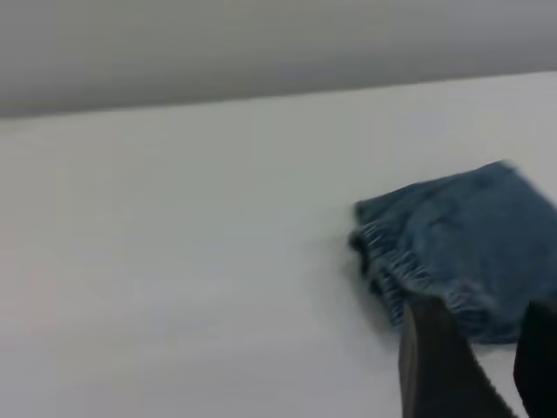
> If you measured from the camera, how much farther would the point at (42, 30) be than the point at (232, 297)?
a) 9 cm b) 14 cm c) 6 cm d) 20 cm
b
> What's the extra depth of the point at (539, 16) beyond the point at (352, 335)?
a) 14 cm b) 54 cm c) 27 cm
c
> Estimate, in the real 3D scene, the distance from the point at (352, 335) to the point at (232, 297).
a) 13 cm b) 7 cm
a
